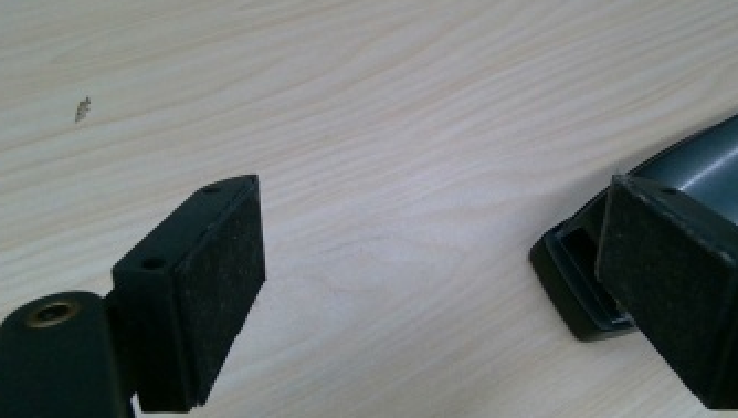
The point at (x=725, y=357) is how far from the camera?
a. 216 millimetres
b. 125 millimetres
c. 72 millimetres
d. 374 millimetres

c

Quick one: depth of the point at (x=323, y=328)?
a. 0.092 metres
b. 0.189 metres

b

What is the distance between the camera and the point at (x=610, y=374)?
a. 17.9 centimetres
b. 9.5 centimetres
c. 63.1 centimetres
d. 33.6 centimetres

a

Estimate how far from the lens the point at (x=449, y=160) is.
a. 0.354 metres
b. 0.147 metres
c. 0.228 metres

c

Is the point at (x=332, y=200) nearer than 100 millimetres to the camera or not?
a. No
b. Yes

a

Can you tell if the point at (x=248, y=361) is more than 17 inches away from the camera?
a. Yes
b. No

b

